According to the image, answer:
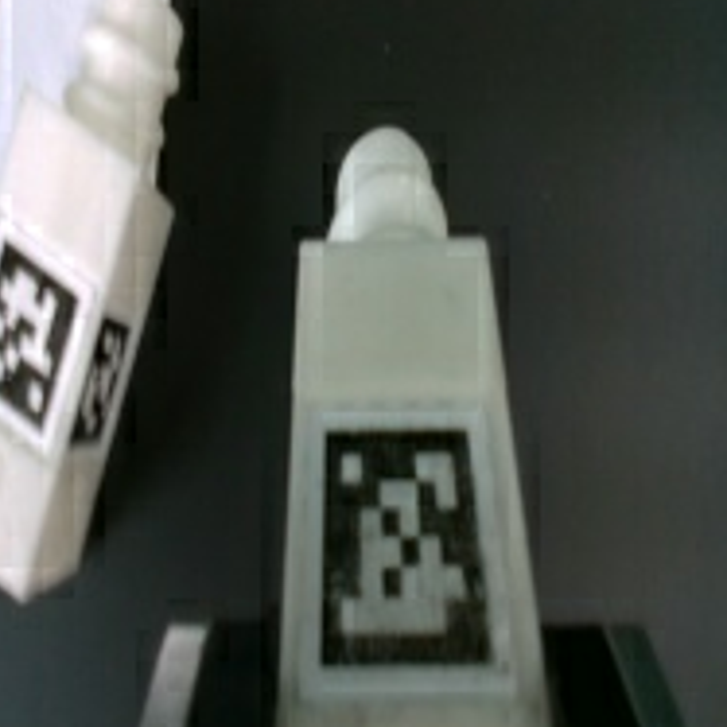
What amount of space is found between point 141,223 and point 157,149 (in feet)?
0.06

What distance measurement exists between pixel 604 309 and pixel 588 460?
0.03m

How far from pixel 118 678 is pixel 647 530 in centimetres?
15.1

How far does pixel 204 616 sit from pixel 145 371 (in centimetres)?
4.2

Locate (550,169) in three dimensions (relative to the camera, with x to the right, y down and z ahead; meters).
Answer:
(0.054, -0.032, 0.179)

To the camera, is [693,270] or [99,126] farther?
[693,270]

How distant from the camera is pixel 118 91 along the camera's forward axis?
149mm

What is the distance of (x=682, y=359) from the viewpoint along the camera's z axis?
0.18 metres

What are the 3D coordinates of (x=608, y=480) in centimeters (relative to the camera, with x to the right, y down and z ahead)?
(7.0, 1.9, 17.8)

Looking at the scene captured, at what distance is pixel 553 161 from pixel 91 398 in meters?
0.13

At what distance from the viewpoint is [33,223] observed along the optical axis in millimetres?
141

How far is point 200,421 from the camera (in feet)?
0.57

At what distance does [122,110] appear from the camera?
0.15 m

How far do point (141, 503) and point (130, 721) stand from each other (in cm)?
3.4

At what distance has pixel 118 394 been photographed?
16.8 cm

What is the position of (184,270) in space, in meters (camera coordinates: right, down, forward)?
(-0.051, -0.015, 0.174)

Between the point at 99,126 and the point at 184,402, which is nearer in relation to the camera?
the point at 99,126

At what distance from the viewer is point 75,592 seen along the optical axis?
171mm

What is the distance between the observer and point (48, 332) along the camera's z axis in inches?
5.57

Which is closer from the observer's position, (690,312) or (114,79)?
(114,79)

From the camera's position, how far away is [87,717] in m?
0.17
